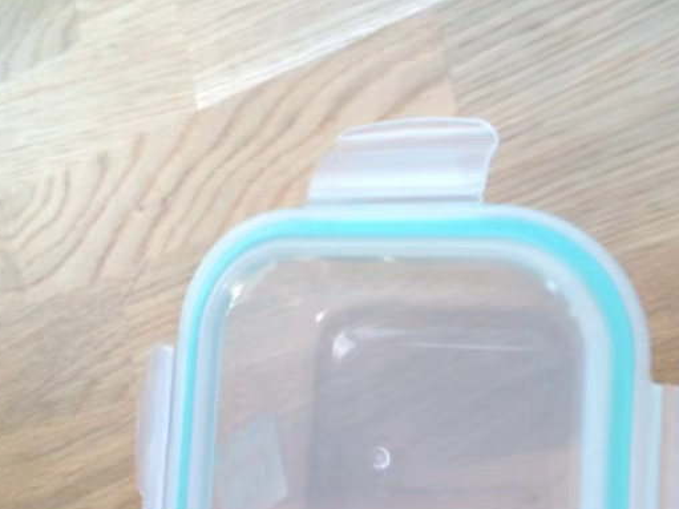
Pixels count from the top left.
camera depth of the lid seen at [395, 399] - 0.258 metres.
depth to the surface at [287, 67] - 0.298 metres.
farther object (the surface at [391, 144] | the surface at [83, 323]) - The surface at [83, 323].
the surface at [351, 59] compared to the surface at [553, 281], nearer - The surface at [553, 281].
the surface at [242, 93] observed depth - 0.305 metres.
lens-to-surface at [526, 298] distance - 0.244 metres.
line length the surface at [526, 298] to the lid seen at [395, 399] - 0.054 metres.
